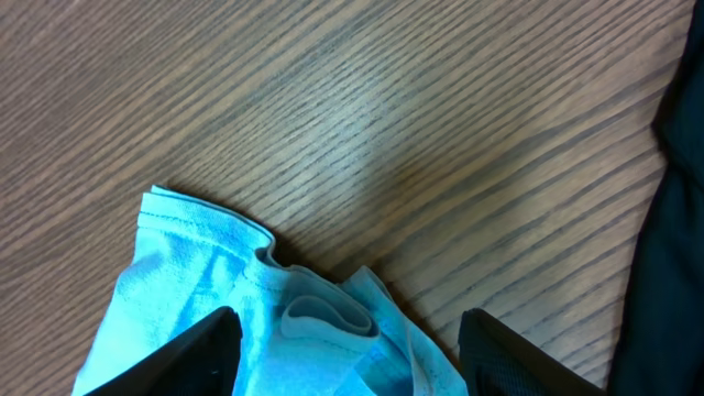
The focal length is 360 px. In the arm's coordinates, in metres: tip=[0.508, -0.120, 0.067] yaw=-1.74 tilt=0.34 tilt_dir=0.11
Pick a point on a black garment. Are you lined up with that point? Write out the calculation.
Black garment: at (658, 359)
Spot straight below the gripper: (364, 256)
Gap right in the image ≈ 0.125 m
Gap up in the image ≈ -0.039 m
Image right, in the arm's axes = (cos(yaw), sin(yaw)) = (cos(-1.74), sin(-1.74)) = (-0.168, -0.986)
Image up, in the arm's axes = (-sin(yaw), cos(yaw)) = (0.986, -0.168)
Move = gap right · image right + gap up · image up = 0.125 · (-0.168, -0.986) + (-0.039) · (0.986, -0.168) = (-0.059, -0.117) m
Goal = tip + move = (0.508, -0.120) + (-0.059, -0.117) = (0.449, -0.237) m
Distance to move = √((-0.059)² + (-0.117)²) = 0.131 m
Lined up (within 0.02 m)? 0.131 ≥ 0.02, so no
